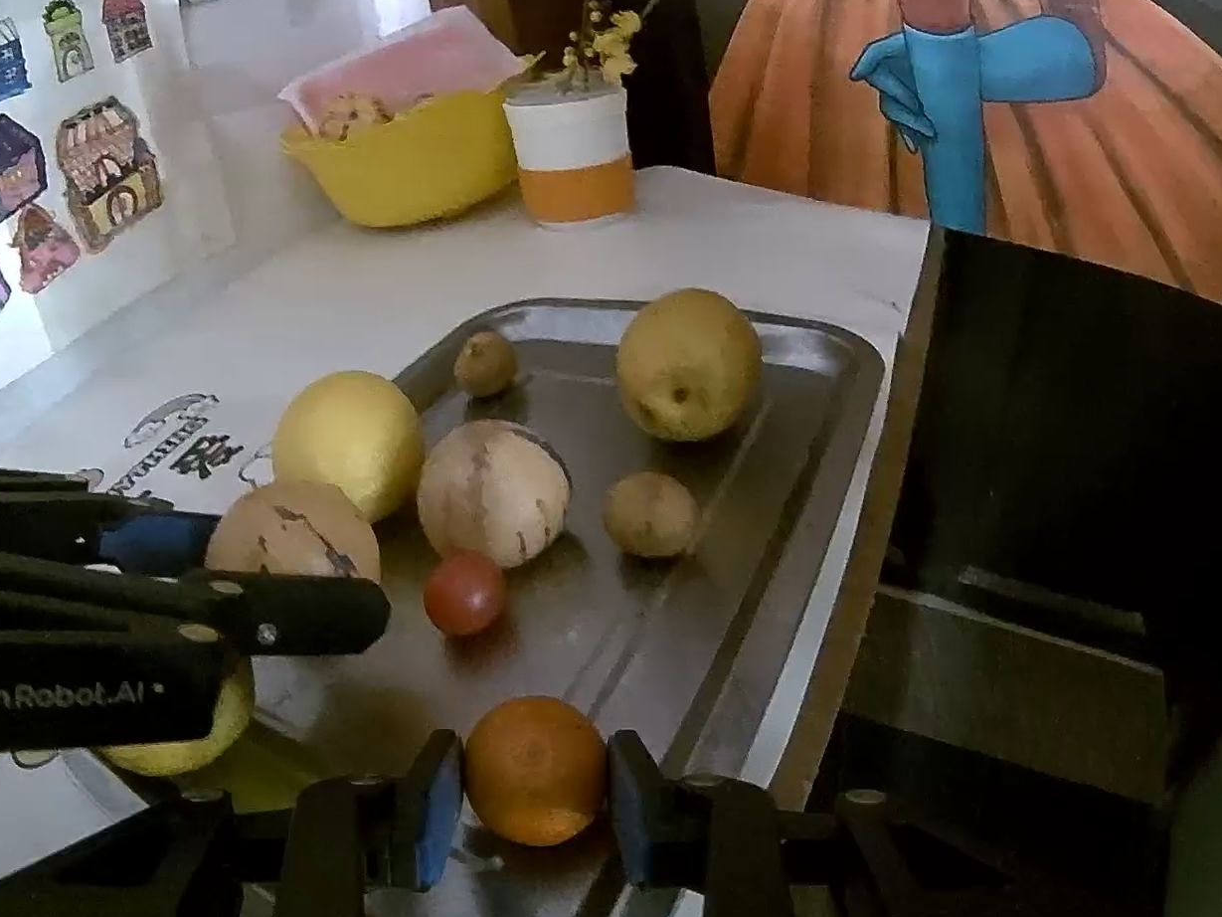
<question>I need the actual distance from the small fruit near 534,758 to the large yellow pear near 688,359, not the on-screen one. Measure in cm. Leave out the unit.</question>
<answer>15.4</answer>
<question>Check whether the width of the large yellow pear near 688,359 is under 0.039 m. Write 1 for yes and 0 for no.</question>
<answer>0</answer>
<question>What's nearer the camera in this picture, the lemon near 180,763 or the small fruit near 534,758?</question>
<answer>small fruit</answer>
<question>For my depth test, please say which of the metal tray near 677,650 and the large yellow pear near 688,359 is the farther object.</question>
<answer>large yellow pear</answer>
